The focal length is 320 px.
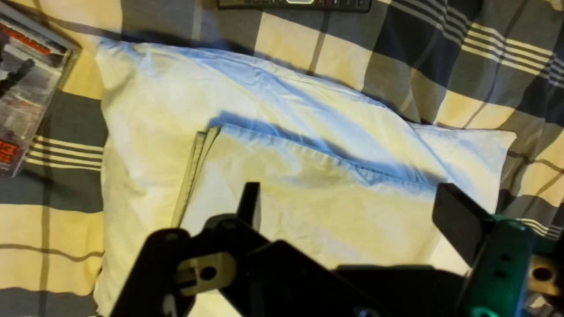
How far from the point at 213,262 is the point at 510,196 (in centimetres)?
74.0

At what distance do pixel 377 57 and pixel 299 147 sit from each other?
0.170m

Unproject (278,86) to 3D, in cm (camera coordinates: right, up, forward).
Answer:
(-0.6, 8.9, 39.0)

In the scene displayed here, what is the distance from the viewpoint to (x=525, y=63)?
19.73 inches

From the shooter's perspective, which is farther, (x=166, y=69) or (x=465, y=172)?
(x=465, y=172)

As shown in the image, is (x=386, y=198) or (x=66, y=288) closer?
(x=386, y=198)

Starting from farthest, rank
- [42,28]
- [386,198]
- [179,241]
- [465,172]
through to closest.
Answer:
[465,172]
[386,198]
[42,28]
[179,241]

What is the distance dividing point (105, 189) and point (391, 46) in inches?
16.07

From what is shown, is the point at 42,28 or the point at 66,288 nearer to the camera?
the point at 42,28

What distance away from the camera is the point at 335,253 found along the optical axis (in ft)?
1.519

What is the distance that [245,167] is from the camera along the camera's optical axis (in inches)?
15.14

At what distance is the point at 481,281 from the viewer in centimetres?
7.9

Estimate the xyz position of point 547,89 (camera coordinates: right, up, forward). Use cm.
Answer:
(42.9, 11.5, 52.7)

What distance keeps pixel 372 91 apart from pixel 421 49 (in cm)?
8.4

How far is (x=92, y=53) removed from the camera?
14.03 inches

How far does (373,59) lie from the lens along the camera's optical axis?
43.4 centimetres

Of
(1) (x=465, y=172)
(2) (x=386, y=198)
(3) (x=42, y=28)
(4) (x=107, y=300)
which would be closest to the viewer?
(3) (x=42, y=28)

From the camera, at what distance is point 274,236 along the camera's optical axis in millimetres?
440

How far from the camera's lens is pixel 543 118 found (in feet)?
1.814

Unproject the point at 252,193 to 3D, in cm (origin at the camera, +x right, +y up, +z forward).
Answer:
(-1.4, -1.5, 14.4)

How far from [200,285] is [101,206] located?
1.243 ft

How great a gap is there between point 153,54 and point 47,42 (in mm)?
106

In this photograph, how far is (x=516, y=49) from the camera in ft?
1.601
